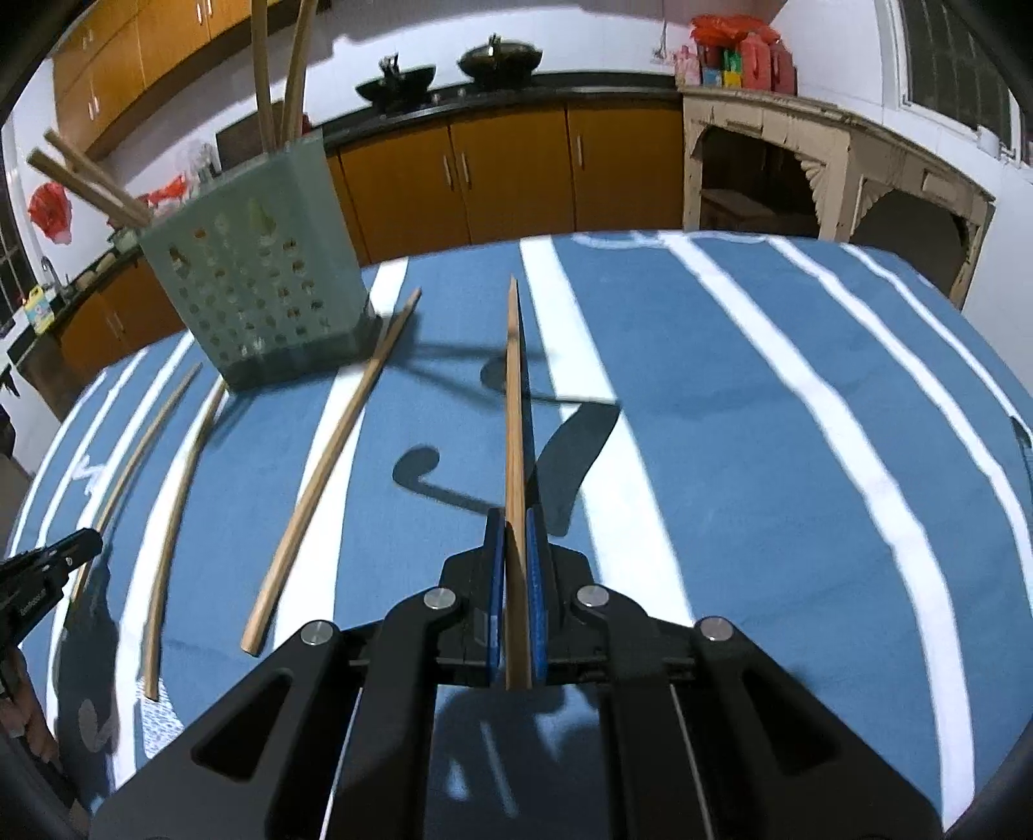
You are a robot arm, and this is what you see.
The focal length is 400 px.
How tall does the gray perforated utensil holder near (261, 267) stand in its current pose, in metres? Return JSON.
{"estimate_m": 0.136}

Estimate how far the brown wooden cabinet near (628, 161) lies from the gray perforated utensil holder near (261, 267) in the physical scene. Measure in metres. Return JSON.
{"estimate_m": 1.329}

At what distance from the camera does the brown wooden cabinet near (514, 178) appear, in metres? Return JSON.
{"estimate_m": 1.156}

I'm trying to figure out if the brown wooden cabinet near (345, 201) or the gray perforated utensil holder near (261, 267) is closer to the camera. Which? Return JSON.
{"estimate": "gray perforated utensil holder"}

